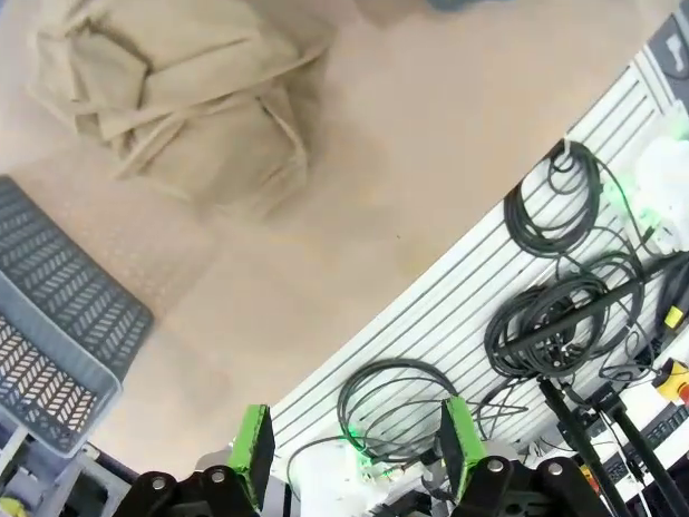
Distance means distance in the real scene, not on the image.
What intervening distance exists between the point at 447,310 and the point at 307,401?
0.292m

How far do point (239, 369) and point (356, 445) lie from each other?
33.2 cm

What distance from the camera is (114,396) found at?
1.119 feet

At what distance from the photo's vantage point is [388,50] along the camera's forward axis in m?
0.341

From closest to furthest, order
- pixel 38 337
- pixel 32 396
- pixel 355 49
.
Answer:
1. pixel 355 49
2. pixel 32 396
3. pixel 38 337

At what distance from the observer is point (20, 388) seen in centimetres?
39.6

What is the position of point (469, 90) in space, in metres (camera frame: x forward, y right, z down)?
(0.358, 0.122, -0.163)

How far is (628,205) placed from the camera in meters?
0.502

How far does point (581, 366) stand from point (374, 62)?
641 mm

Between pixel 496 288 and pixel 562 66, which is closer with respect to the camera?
pixel 562 66

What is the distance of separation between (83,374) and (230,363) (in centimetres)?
23.5

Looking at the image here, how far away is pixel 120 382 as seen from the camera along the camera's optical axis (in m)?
0.332

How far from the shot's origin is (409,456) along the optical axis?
2.390 feet

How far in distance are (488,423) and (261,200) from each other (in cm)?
63.4

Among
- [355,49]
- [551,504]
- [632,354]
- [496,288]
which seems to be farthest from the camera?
[632,354]

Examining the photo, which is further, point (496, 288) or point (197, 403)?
point (496, 288)

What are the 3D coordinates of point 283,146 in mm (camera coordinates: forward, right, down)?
(365, -56, -104)

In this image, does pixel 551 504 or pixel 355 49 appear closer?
pixel 551 504

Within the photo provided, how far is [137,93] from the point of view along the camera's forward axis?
0.885 feet

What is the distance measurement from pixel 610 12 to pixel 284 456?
35.10 inches

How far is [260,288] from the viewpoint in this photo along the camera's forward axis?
1.434 ft

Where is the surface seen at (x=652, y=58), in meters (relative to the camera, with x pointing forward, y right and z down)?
(0.456, 0.499, -0.324)

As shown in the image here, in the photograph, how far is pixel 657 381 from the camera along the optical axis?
2.074ft
